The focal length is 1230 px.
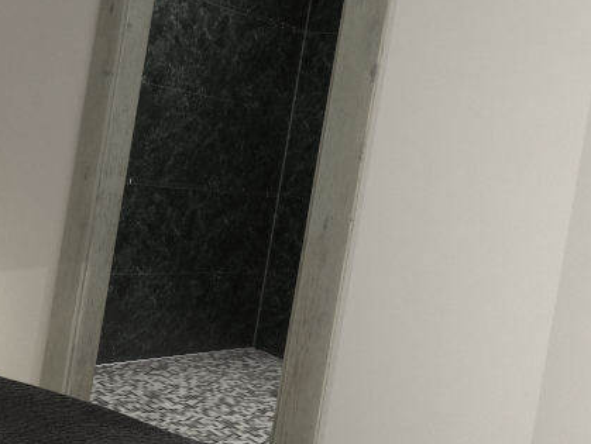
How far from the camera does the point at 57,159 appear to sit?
17.5 ft

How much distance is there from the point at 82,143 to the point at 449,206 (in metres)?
1.80

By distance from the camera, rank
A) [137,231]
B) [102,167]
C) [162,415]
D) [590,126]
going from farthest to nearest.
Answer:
[137,231] > [162,415] > [102,167] > [590,126]

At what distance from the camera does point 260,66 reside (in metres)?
7.99

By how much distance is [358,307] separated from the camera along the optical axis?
427cm

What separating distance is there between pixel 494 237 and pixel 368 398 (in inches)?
28.2

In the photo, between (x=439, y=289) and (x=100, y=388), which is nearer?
(x=439, y=289)

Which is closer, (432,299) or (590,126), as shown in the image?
(590,126)

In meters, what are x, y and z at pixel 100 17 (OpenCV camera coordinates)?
(-0.81, -0.85, 5.18)

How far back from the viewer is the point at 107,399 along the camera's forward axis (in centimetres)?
629

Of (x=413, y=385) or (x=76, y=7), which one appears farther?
(x=76, y=7)

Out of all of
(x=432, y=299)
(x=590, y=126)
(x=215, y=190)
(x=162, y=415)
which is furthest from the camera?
(x=215, y=190)

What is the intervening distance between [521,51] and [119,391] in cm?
334

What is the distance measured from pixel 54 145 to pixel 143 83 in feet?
5.62

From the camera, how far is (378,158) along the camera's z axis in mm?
4246

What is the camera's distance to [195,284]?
7.79 meters

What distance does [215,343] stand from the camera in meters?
8.10

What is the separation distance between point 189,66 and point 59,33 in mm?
2007

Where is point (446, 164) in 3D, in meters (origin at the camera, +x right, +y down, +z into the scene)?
(0.51, -0.20, 4.12)

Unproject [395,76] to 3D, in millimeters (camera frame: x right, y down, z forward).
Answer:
(347, -501, 4222)

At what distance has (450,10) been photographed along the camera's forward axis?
4.13m

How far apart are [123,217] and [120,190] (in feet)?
5.97

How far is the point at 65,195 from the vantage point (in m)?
5.28
